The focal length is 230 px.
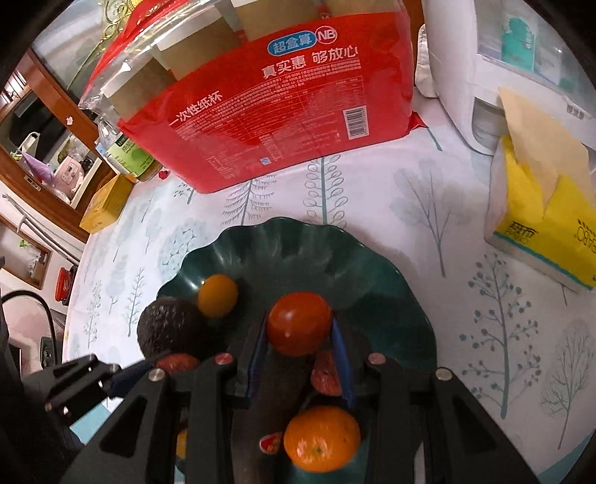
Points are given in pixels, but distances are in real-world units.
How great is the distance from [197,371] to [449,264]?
0.171m

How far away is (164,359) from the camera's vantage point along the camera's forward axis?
115mm

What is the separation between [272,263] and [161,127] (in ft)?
0.519

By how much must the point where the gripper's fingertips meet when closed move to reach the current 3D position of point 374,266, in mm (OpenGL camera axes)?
(47, 30, -11)

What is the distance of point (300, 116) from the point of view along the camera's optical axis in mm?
172

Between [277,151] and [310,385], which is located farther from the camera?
[277,151]

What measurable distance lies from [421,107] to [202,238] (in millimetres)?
322

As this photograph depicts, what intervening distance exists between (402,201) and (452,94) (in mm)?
139

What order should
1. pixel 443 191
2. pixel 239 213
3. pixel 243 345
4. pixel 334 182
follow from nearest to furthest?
pixel 243 345
pixel 443 191
pixel 334 182
pixel 239 213

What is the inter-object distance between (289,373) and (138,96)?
0.236 metres

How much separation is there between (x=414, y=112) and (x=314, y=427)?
0.321 meters

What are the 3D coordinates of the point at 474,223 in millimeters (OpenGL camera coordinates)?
(147, 27, -147)

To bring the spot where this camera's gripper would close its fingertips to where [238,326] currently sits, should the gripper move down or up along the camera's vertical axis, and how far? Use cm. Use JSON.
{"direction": "down", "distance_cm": 2.0}

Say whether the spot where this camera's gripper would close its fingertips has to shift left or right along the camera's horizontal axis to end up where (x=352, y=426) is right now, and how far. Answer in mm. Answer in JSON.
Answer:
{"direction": "right", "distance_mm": 29}

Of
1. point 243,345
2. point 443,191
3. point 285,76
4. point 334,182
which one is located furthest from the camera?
point 334,182

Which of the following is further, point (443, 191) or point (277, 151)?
point (277, 151)

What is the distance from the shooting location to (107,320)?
248 mm

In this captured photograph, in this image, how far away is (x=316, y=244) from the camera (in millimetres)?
164

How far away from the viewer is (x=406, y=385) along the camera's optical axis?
0.061 m

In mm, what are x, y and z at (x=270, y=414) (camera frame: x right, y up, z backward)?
(-16, -92, -109)

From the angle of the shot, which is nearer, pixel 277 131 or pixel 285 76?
pixel 285 76

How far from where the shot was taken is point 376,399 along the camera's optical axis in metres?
0.064

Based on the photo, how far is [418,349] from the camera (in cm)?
11.0

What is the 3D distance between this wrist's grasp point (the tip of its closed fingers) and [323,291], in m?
0.036

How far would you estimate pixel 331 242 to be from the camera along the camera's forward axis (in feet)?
0.518

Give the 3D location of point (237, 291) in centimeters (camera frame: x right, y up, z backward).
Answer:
(-4.9, -2.8, -17.5)

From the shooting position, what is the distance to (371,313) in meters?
0.136
